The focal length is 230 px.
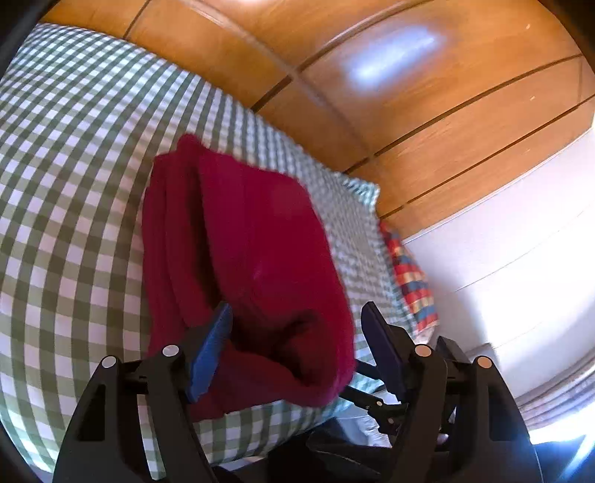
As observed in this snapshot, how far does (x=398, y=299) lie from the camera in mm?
632

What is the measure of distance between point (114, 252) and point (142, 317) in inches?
2.17

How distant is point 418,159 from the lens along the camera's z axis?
69.4 cm

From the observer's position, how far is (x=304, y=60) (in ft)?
1.23

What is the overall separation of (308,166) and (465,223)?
0.97 m

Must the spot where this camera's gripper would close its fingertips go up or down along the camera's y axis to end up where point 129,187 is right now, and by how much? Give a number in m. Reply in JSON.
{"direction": "up", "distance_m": 0.092}

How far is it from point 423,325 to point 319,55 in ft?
2.64

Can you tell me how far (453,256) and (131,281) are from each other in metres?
1.32

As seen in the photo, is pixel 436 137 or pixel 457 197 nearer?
pixel 436 137

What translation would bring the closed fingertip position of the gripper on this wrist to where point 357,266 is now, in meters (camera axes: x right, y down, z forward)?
(0.137, 0.008, 0.379)

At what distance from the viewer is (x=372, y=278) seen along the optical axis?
0.56 m

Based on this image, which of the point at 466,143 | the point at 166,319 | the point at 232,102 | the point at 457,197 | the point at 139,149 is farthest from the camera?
the point at 457,197

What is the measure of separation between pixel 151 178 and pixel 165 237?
72 millimetres

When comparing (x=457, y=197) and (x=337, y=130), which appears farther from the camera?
(x=457, y=197)

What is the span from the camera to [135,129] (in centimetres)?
19.0

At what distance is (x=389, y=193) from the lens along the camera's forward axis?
2.775ft

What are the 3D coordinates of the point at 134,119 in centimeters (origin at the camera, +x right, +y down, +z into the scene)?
(-19.7, -15.5, 19.1)

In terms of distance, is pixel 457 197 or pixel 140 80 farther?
pixel 457 197

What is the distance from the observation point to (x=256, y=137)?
40.2cm

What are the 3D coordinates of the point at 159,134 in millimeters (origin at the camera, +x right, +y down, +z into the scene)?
(-168, -139, 218)

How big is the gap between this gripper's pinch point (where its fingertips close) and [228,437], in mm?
135

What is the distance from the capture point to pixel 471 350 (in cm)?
88.3

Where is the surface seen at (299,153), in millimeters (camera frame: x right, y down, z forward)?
(6, -238, 540)

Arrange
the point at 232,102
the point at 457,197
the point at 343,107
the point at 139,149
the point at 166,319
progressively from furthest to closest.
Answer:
the point at 457,197 > the point at 343,107 > the point at 232,102 > the point at 139,149 > the point at 166,319

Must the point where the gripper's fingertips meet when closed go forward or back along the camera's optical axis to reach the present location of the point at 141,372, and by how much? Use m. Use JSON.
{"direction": "back", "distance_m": 0.072}

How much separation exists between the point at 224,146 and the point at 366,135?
454 mm

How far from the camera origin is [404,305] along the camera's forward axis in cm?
62.1
